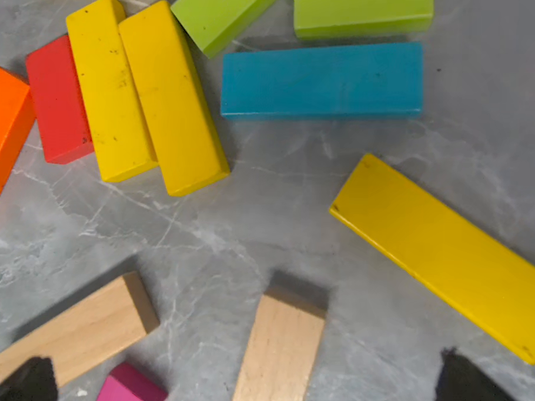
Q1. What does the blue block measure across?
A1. 31 mm

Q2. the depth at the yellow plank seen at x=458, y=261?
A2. 159 mm

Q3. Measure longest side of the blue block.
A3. 88 mm

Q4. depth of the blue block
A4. 176 mm

